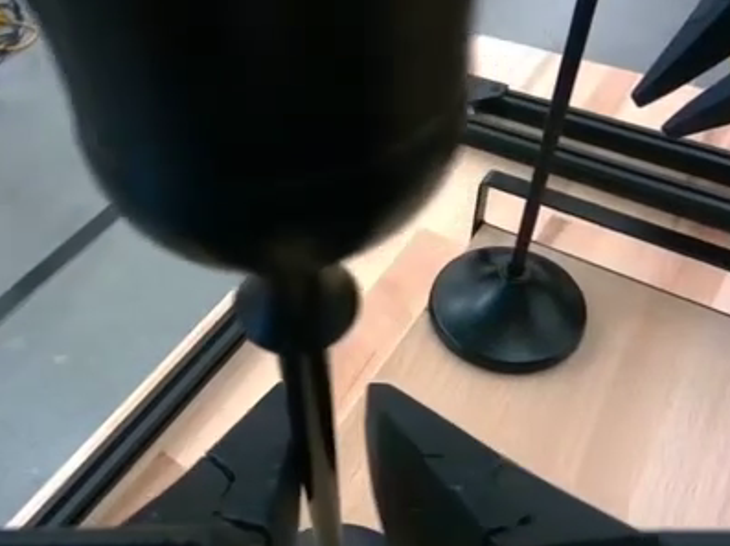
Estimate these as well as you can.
Input: gripper-frame offset to the black candle stick holder at (309,390)? In inches, please. A rough figure will do.
Output: left: 0, up: 1 and back: 1
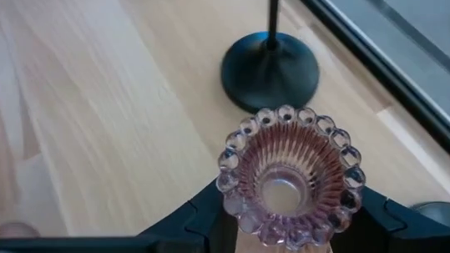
Input: gripper-frame offset to the black stem holder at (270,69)? In inches, please. A rough figure will do.
Output: left: 0, up: 1 and forward: 3
